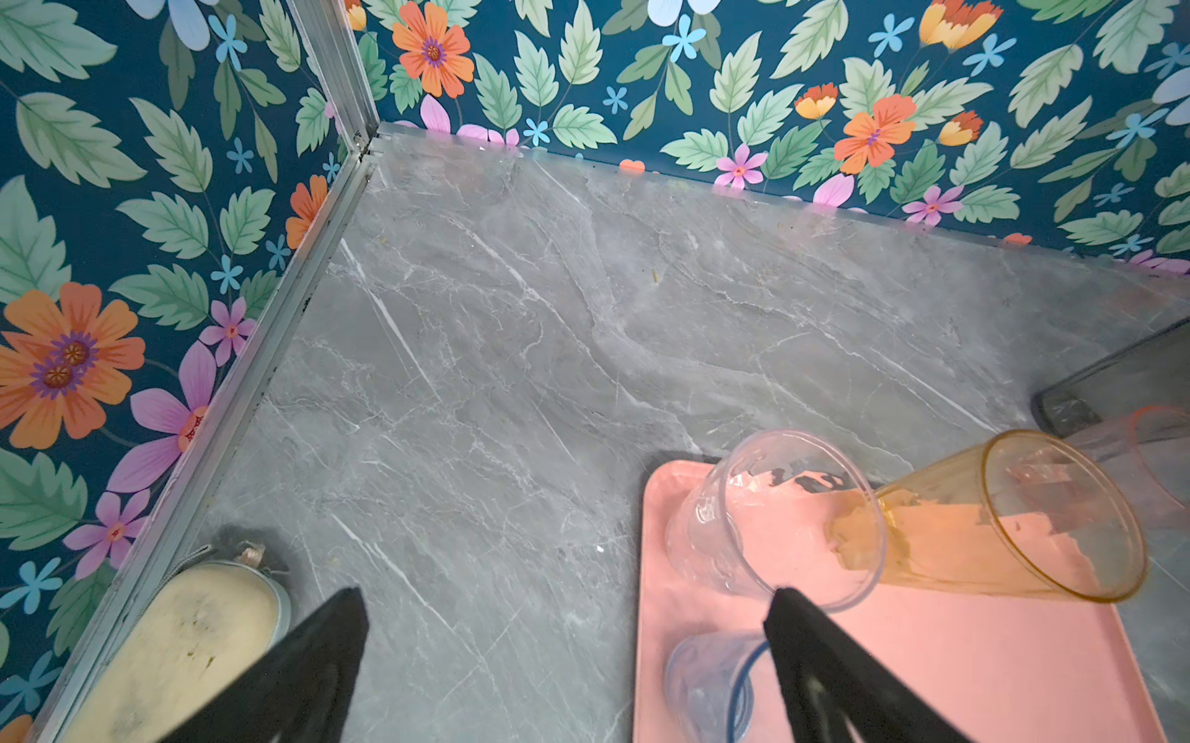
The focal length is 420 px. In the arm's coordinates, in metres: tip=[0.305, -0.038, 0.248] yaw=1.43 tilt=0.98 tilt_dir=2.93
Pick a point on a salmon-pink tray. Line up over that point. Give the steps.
Salmon-pink tray: at (1026, 669)
Spot straight below the gripper: (543, 619)
Error right in the image ≈ 0.364 m
Error up in the image ≈ -0.032 m
Image right, in the arm's axes = (cos(yaw), sin(yaw)) = (cos(1.43), sin(1.43)) = (0.140, 0.990)
Image up, in the arm's axes = (-sin(yaw), cos(yaw)) = (-0.990, 0.140)
Move = error right * image right + error up * image up = 0.364 * (0.140, 0.990) + (-0.032) * (-0.990, 0.140) = (0.083, 0.356) m
Goal = tip + move = (0.305, -0.038) + (0.083, 0.356) = (0.388, 0.318) m
Distance to move = sqrt(0.083^2 + 0.356^2) = 0.366 m
Lined up already (within 0.02 m)? 0.366 >= 0.02, so no
